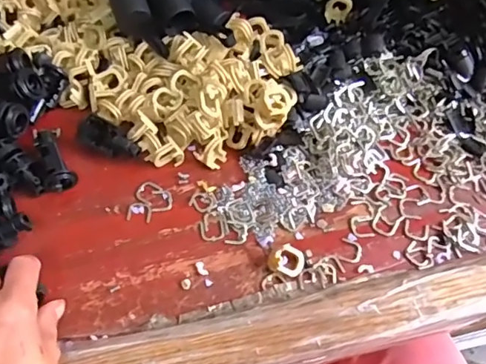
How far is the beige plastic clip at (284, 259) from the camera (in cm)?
38.7
